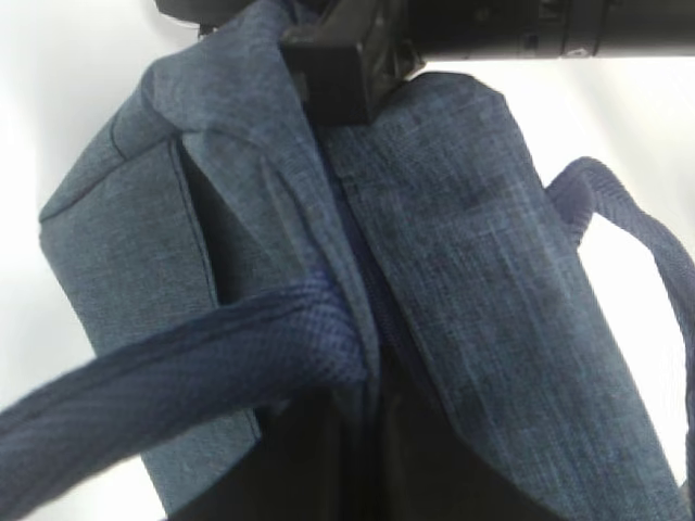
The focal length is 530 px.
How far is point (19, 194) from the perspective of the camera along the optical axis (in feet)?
0.72

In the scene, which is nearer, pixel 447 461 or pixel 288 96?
pixel 447 461

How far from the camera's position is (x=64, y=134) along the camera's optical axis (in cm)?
22.5

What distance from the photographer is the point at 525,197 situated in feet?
0.35

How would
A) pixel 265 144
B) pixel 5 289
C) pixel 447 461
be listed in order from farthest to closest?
pixel 5 289, pixel 265 144, pixel 447 461

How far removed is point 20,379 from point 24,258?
0.161ft

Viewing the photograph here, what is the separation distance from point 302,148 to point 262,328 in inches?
1.37

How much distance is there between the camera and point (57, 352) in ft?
0.74

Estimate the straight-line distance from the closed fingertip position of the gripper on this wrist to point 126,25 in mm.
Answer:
198

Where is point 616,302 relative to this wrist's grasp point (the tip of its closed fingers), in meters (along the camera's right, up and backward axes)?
(0.186, -0.010, -0.259)

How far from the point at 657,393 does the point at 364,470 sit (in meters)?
0.39

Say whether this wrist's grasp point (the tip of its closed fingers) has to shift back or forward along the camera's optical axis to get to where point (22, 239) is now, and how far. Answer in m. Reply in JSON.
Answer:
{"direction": "forward", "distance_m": 0.099}

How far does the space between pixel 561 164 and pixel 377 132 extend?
0.917 ft

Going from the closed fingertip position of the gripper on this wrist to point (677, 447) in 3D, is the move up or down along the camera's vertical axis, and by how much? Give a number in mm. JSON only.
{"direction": "down", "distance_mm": 124}

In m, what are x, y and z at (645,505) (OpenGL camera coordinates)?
(0.060, -0.053, -0.108)

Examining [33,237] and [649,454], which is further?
[33,237]

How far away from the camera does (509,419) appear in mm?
109

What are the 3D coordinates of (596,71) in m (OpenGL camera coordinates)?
(0.169, 0.117, -0.367)

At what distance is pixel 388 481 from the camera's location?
2.80 inches

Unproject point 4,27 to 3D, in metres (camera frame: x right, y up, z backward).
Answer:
(-0.137, 0.087, -0.216)

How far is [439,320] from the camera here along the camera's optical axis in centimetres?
10.9

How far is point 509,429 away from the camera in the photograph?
109mm

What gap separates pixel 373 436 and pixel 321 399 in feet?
0.04

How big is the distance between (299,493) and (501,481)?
26mm

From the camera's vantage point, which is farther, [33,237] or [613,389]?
[33,237]

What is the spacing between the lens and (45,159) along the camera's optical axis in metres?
0.22

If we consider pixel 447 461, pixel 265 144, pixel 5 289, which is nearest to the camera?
pixel 447 461
